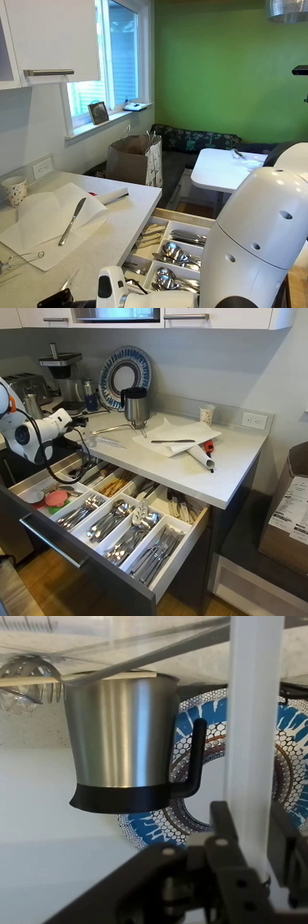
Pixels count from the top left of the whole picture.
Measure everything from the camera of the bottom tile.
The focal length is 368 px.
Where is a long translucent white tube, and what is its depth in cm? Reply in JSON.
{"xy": [256, 700], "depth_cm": 15.9}
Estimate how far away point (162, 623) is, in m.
0.25
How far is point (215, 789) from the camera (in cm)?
67.1
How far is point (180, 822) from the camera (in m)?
0.69
